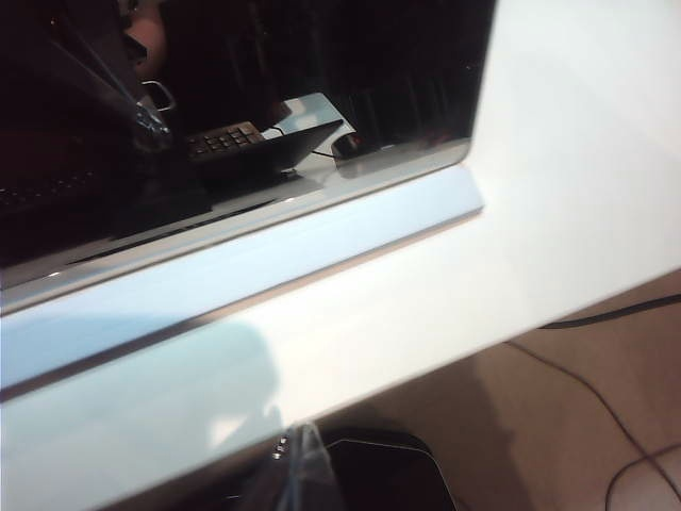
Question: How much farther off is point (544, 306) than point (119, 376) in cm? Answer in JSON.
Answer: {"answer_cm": 4.1}

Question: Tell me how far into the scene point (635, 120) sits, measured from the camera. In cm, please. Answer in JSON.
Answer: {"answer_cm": 22.2}

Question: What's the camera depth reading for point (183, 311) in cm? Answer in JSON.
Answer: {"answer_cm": 14.9}

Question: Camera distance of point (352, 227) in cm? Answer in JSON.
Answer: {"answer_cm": 17.0}

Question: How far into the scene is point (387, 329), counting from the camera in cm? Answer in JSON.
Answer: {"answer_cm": 16.5}

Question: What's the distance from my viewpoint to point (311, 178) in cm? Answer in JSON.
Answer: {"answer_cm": 16.9}

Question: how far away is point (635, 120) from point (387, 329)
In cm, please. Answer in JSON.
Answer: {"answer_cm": 15.7}

